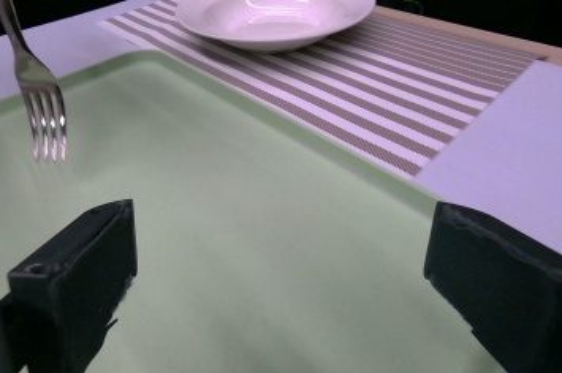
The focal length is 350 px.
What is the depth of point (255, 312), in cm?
16.1
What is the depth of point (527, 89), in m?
0.281
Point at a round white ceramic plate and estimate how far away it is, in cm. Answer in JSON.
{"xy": [260, 26], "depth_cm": 39.8}
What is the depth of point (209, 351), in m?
0.150
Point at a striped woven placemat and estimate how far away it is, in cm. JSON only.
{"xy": [393, 82], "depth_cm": 30.1}
